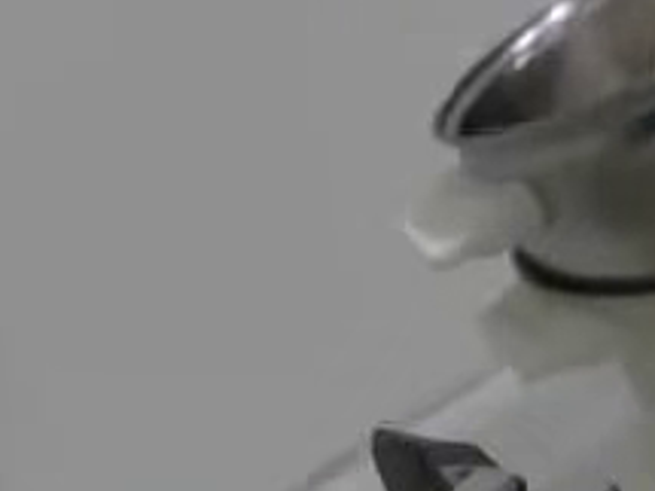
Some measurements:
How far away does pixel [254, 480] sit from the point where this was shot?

Approximately 75.6 centimetres

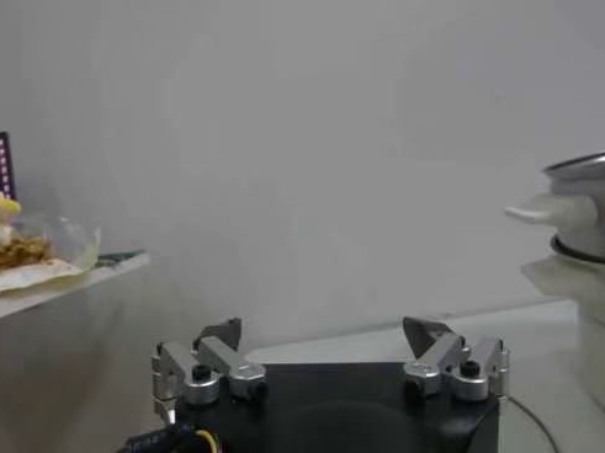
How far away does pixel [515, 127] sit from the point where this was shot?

Approximately 61.3 centimetres

